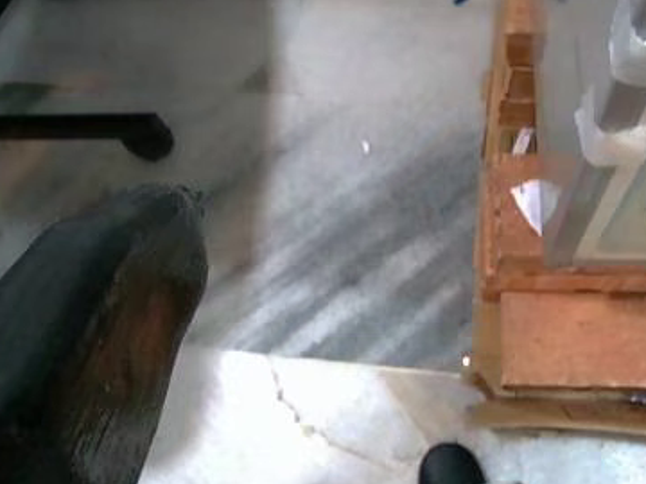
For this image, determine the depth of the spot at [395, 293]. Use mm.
About 804 mm
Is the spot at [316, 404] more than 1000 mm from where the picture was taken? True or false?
False
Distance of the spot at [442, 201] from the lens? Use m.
About 0.825 m
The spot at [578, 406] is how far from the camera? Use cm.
About 68.2 cm
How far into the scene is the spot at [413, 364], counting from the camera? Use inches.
About 30.5 in
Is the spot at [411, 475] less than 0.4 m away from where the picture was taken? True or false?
False
